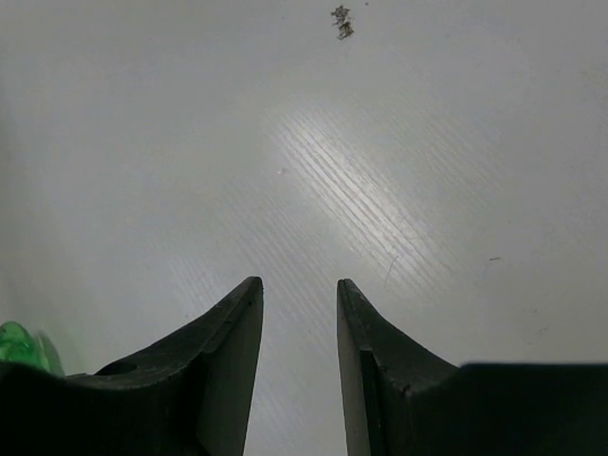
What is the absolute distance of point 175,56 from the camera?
0.386 m

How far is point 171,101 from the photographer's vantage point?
14.73 inches

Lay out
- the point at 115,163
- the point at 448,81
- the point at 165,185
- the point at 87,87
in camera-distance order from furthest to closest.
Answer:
the point at 87,87
the point at 115,163
the point at 165,185
the point at 448,81

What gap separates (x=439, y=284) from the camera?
26.4 cm

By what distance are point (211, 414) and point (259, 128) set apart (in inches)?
10.71

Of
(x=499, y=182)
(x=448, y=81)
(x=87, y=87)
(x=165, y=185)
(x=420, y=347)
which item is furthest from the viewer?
(x=87, y=87)

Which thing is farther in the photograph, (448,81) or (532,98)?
(448,81)

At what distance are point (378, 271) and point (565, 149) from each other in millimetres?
133

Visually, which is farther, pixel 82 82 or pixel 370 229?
pixel 82 82

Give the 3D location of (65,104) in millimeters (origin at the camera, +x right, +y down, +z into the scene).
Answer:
(-224, -115, 420)

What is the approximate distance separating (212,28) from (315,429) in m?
0.322

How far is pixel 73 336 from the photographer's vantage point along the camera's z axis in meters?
0.352

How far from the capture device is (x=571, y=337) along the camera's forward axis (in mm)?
234

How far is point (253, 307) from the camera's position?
0.473 ft

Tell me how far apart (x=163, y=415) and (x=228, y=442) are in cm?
5.1

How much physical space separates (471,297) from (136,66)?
34.0 cm

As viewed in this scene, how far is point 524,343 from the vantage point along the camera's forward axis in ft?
0.791

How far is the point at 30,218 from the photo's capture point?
15.75 inches

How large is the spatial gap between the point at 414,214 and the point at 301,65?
0.147 metres

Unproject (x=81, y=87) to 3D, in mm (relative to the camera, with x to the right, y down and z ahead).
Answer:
(-208, -131, 418)

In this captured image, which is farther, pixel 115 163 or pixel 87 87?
pixel 87 87

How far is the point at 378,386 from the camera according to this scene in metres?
0.071

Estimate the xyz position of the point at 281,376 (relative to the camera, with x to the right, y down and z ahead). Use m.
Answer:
(-0.014, 0.095, 0.285)
